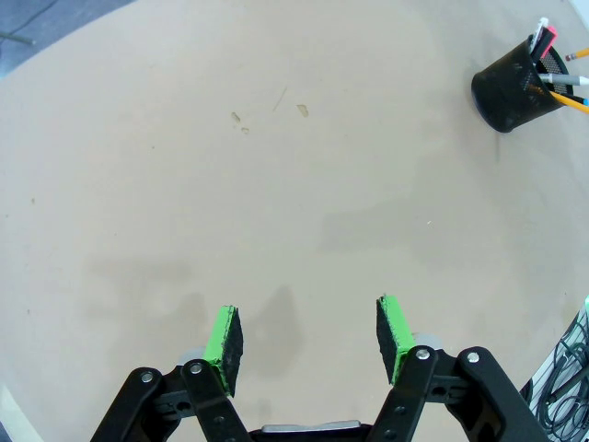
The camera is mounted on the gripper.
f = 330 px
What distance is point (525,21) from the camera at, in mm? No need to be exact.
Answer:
The distance from the camera to point (525,21) is 377mm.
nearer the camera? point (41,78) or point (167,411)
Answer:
Between point (41,78) and point (167,411), the lens is nearest to point (167,411).
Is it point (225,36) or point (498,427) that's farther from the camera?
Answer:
Ranking point (225,36) and point (498,427) by depth, the farther comes out as point (225,36).
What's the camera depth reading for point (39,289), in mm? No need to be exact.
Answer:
The depth of point (39,289) is 219mm.
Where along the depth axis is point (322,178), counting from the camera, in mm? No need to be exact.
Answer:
The camera is separated from point (322,178) by 278mm.
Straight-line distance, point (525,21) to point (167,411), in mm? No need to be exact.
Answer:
The distance of point (525,21) from point (167,411) is about 645mm.
